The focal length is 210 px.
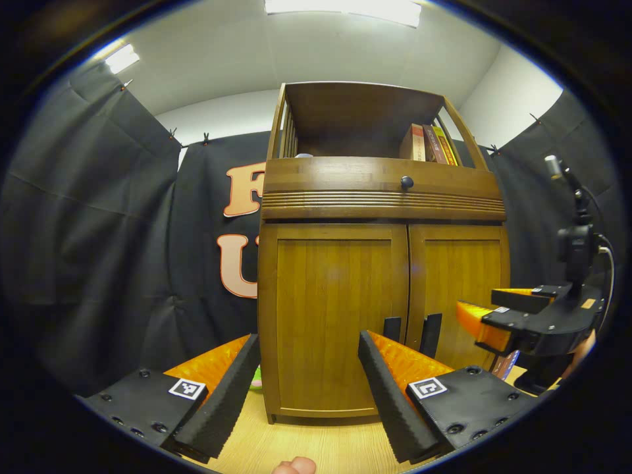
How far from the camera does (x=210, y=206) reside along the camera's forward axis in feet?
3.29

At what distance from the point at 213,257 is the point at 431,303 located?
955mm

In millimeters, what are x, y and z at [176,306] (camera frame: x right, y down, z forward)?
(-694, 394, 833)

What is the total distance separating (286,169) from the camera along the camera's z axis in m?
0.43

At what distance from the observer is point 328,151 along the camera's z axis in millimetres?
878

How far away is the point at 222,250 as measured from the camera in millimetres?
938

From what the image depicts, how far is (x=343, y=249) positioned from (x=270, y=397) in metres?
0.41

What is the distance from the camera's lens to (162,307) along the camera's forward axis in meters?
0.75

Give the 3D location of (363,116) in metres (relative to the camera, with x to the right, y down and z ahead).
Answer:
(0.200, -0.567, 0.724)

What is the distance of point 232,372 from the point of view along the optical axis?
0.09 meters

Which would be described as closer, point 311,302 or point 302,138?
point 311,302

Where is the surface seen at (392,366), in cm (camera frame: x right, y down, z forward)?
(4.5, 8.3, 9.3)

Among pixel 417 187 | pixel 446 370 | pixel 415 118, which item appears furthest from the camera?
pixel 415 118

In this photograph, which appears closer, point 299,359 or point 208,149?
point 299,359

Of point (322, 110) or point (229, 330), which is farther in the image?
point (229, 330)

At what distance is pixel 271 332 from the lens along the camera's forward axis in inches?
13.94

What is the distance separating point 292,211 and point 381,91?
0.66m

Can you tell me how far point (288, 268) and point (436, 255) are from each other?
29.4cm

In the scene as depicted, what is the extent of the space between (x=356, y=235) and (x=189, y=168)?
1.13 meters

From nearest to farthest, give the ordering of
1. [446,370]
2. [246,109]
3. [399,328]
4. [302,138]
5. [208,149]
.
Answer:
[446,370] → [399,328] → [302,138] → [208,149] → [246,109]

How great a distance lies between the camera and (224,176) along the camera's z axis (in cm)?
102.6

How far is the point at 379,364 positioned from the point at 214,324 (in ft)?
3.65

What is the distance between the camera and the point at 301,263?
0.38 meters
